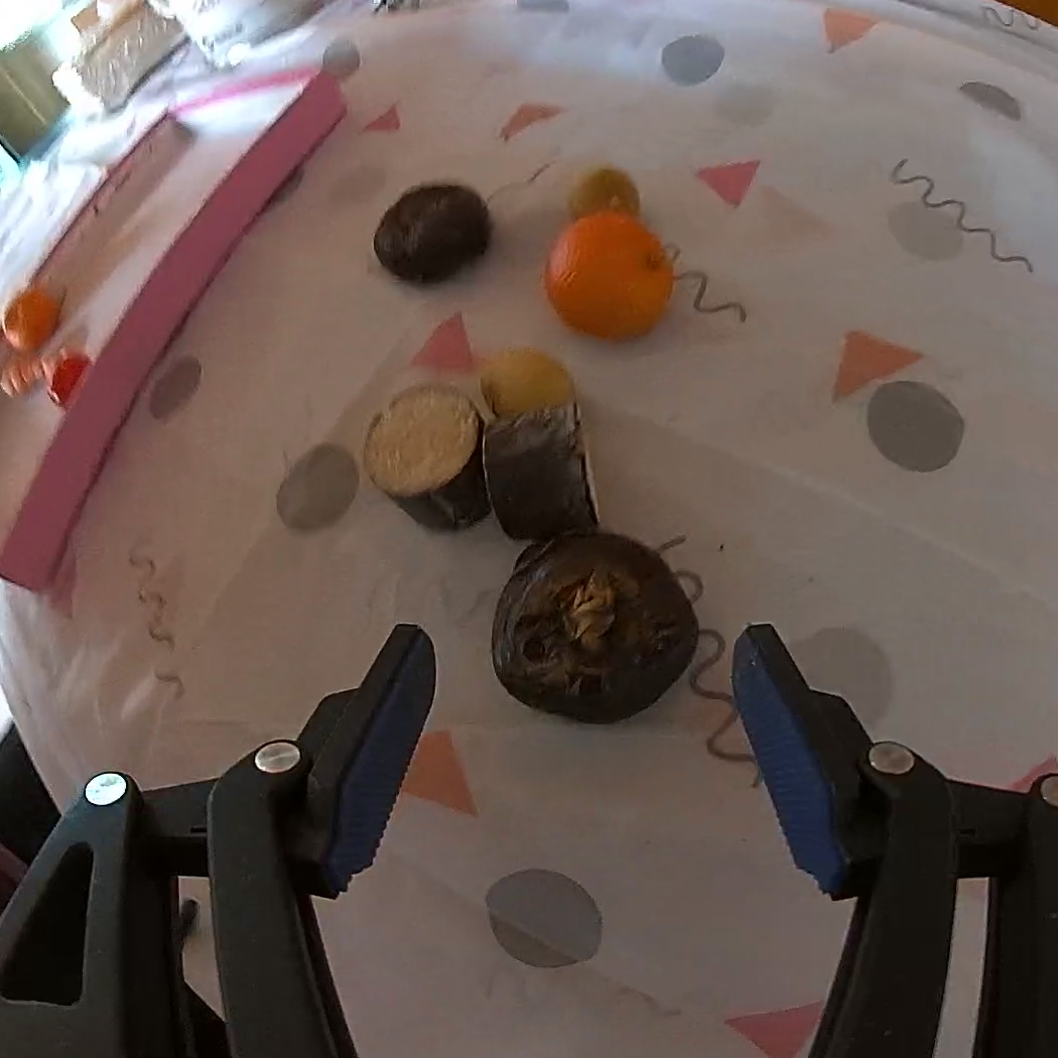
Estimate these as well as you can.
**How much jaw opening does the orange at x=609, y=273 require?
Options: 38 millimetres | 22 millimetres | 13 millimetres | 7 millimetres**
38 millimetres

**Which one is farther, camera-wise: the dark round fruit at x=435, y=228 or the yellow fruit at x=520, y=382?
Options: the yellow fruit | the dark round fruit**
the dark round fruit

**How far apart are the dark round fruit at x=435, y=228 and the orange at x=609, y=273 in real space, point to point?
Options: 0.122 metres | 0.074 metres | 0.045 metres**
0.074 metres

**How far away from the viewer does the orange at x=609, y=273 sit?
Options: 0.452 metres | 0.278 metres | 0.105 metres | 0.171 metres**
0.171 metres

